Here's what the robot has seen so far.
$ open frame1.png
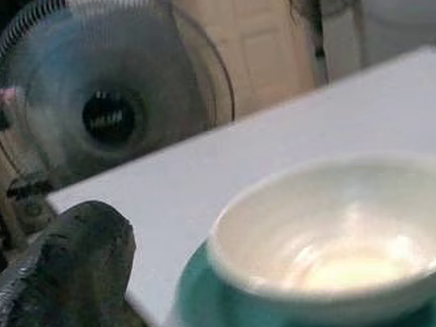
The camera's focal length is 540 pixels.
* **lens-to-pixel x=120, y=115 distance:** 94.2 cm
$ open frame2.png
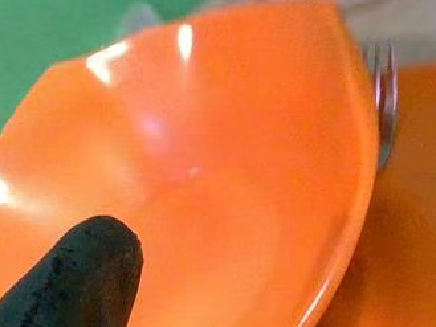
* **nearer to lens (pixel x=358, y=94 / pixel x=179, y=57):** pixel x=358, y=94
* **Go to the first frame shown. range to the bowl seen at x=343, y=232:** 31.7 cm
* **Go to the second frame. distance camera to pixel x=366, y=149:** 14.5 cm
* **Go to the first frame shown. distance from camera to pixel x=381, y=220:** 31.1 cm
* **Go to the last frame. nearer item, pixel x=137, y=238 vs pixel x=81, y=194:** pixel x=137, y=238
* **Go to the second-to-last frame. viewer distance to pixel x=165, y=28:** 94.2 cm
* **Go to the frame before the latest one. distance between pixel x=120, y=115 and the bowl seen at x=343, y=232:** 68.1 cm
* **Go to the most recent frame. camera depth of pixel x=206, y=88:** 22.5 cm
